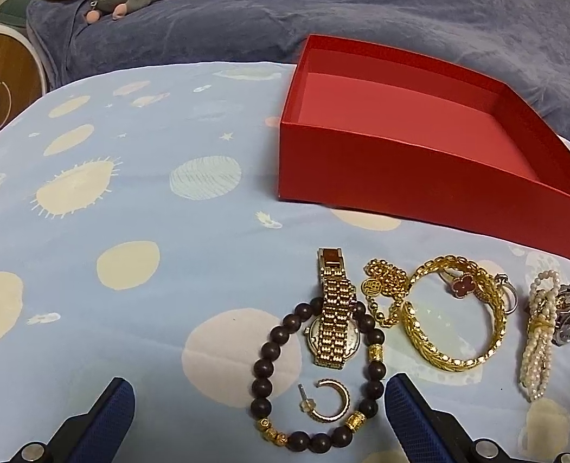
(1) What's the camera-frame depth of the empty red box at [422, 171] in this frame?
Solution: ~16.6 cm
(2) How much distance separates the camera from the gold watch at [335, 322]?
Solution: ~13.3 cm
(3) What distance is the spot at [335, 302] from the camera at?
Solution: ~13.3 cm
